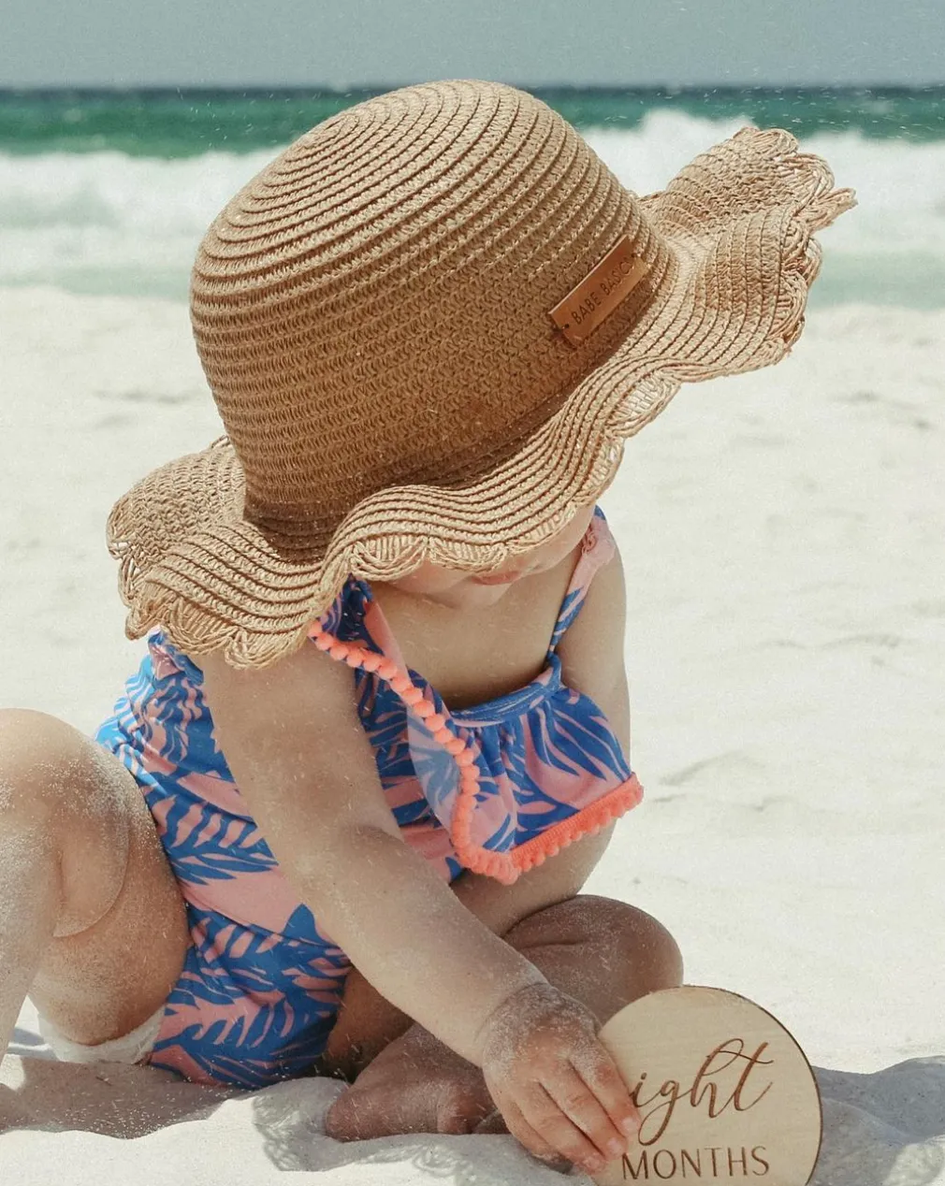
Q: Compute the real length of the straw hat @ [446, 348].
A: Roughly 29.0 centimetres at its longest.
Q: Camera-to-straw hat @ [446, 348] range?
A: Roughly 86.6 centimetres.
